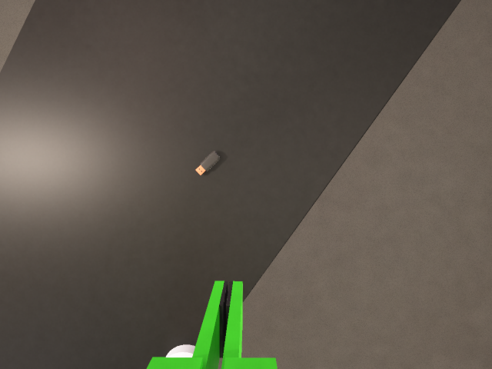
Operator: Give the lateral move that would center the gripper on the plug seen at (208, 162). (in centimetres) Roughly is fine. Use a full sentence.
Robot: The lateral offset of the plug seen at (208, 162) from the gripper fingertips is 5 centimetres to the left.
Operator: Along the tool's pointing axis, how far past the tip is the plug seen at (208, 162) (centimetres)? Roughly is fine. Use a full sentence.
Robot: In the pointing direction, the distance still to close between the jaws and the plug seen at (208, 162) is 26 centimetres.
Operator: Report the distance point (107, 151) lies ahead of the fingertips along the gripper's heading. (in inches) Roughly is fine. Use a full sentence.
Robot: The remaining forward travel before the fingers are even with point (107, 151) is 11 inches.
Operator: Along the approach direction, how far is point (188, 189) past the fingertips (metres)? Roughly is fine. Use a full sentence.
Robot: The gripper's remaining advance to be level with point (188, 189) is 0.28 metres.
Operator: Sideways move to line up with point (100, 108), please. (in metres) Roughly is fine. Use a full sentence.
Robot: The horizontal offset in the image from the tool tip to point (100, 108) is 0.23 metres to the left.
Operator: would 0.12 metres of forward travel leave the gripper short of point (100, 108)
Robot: Yes.
